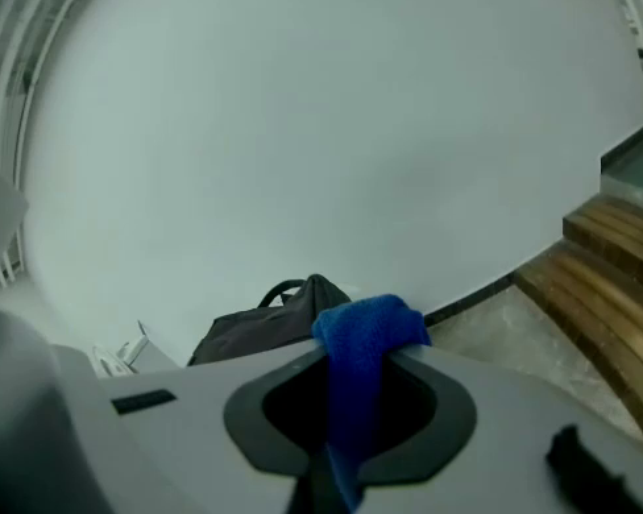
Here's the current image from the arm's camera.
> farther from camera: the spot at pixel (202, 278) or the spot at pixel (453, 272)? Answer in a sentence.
When the spot at pixel (202, 278) and the spot at pixel (453, 272) are compared by camera distance, the farther is the spot at pixel (202, 278).
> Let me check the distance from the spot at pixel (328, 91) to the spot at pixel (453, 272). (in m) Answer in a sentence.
Taking depth into account, the spot at pixel (328, 91) and the spot at pixel (453, 272) are 0.767 m apart.
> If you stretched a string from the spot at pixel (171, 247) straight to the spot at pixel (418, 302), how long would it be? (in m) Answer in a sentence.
The straight-line distance between the spot at pixel (171, 247) and the spot at pixel (418, 302) is 1.079 m.
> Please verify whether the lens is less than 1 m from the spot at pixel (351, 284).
Yep
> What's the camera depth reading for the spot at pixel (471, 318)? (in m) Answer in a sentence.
The spot at pixel (471, 318) is at a depth of 0.695 m.
